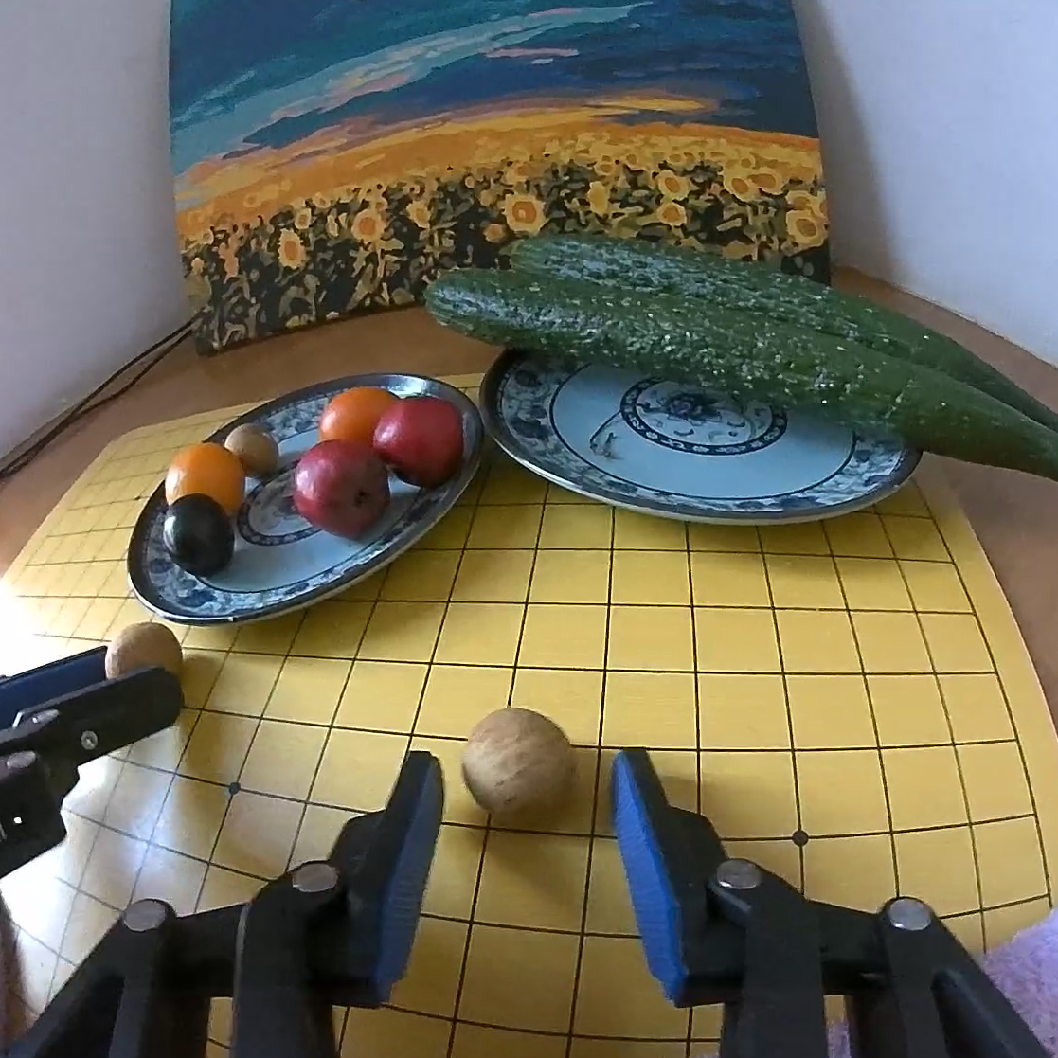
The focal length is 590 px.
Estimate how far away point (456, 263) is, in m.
0.349
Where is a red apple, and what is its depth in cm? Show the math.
Location: (341, 494)
Edge pixels: (320, 528), (362, 444)
Apparent span = sqrt((362 - 320)^2 + (528 - 444)^2) = 94 px
True span: about 3.0 cm
Distance = focal length * true span / apparent span = 590 * 3.0 / 94 = 18.8 cm
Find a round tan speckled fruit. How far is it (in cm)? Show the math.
Location: (520, 760)
Edge pixels: (462, 768), (572, 750)
Apparent span = sqrt((572 - 462)^2 + (768 - 750)^2) = 111 px
True span: about 2.4 cm
Distance = focal length * true span / apparent span = 590 * 2.4 / 111 = 12.8 cm
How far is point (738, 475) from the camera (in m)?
0.187
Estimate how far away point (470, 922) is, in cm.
11.3
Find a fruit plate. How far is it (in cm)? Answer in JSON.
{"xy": [289, 564], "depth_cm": 18.7}
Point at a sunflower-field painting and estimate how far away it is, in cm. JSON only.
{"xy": [367, 135], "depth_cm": 29.6}
